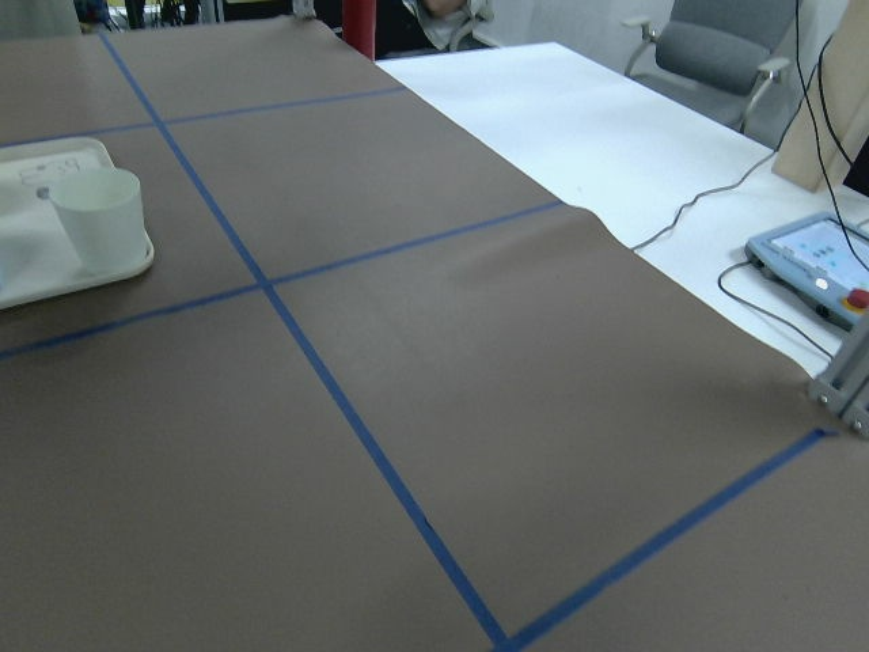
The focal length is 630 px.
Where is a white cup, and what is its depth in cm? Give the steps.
Location: (98, 203)
Opposite edges: (91, 170), (107, 271)
Size in the image = sqrt((107 - 91)^2 + (271 - 170)^2) = 102 px
Actual size ≈ 9.6 cm
Depth = focal length * actual size / size in the image = 630 * 9.6 / 102 = 59.3 cm
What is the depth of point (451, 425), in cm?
51.0
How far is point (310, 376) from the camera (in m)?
0.538
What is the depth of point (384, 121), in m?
0.946
